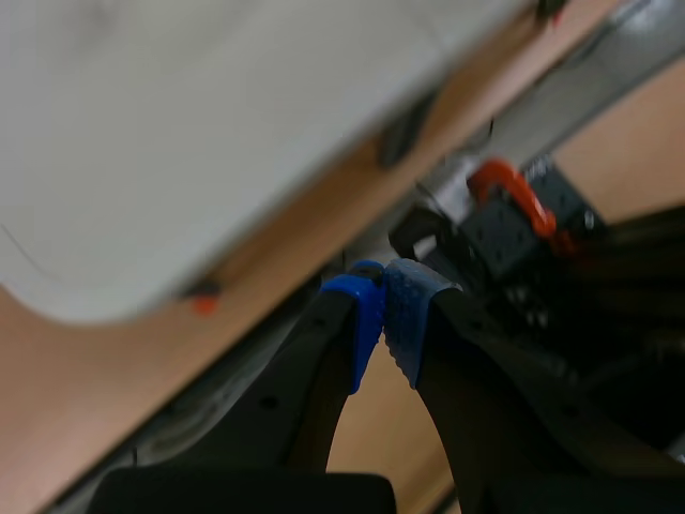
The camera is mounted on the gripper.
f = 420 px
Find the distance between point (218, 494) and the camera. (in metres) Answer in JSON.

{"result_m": 0.05}

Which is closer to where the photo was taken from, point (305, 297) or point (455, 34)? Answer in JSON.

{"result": "point (455, 34)"}

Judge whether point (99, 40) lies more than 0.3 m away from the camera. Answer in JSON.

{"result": false}

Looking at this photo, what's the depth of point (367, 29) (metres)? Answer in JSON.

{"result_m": 0.22}

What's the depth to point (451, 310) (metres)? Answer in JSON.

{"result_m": 0.10}

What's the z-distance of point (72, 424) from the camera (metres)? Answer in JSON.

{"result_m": 0.43}

